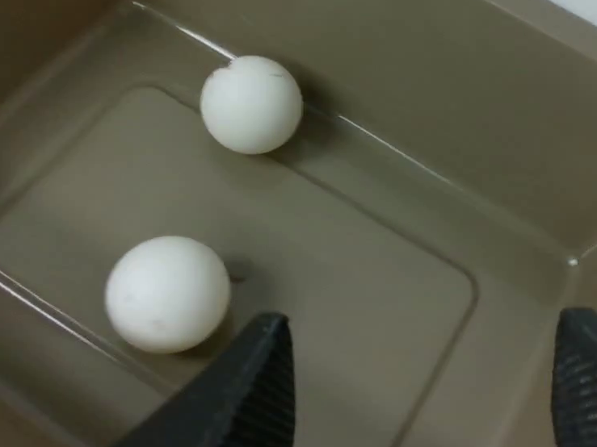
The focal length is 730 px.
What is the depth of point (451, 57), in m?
0.282
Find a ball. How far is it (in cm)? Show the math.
Position in the image: (168, 287)
Edge pixels: (105, 294), (229, 294)
Size in pixels = 229 - 105 = 124 px
Actual size: about 4.0 cm
Distance = focal length * actual size / size in pixels = 730 * 4.0 / 124 = 23.5 cm
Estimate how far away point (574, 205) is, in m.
0.304
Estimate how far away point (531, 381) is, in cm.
28.7
